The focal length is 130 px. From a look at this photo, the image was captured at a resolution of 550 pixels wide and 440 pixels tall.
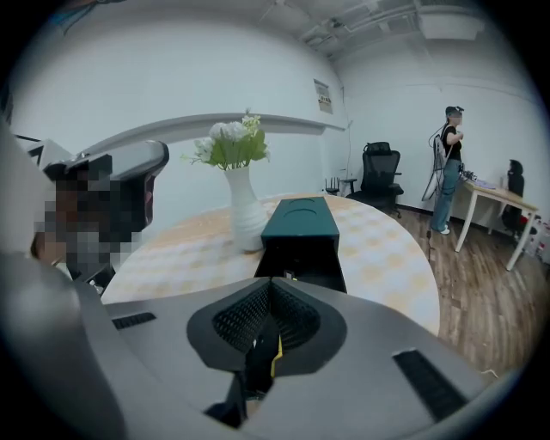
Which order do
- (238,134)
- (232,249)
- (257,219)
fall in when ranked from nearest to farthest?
1. (238,134)
2. (257,219)
3. (232,249)

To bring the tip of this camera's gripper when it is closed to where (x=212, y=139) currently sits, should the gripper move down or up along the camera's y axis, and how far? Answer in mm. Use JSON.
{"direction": "up", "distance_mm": 199}

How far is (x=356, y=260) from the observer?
0.731 feet

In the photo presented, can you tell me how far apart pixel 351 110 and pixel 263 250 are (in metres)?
2.928

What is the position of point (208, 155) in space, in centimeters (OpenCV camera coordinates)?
(-12.7, -11.8, 22.3)

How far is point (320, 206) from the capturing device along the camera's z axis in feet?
1.106

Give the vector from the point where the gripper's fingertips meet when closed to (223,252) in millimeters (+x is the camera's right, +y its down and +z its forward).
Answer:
(-128, 43, 222)

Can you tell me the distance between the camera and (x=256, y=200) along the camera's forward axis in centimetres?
29.3

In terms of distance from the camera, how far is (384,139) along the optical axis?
62.94 inches

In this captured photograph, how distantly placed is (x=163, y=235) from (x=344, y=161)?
283.1 cm

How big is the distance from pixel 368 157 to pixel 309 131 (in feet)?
2.975

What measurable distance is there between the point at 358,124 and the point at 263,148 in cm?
272.7

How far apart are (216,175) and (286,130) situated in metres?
1.043

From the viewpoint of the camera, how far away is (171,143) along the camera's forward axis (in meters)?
0.826

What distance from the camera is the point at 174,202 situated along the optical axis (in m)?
0.950

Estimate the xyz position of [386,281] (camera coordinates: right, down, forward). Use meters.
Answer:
(0.188, 0.109, 0.163)

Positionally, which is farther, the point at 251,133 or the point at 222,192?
the point at 222,192

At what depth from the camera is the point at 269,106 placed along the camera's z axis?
1108 mm

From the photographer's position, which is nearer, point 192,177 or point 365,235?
point 365,235

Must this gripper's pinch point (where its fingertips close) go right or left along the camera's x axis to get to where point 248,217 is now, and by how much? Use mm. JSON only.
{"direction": "left", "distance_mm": 48}

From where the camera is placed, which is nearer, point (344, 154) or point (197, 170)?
point (197, 170)

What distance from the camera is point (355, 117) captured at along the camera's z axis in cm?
180.2

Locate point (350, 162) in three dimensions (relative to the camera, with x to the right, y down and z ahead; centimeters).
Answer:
(149.4, -105.2, 221.8)

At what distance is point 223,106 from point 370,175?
73.21 inches

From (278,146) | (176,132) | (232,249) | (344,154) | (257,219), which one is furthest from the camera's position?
(344,154)

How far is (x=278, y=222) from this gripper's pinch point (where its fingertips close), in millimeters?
192

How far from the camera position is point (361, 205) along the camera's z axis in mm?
448
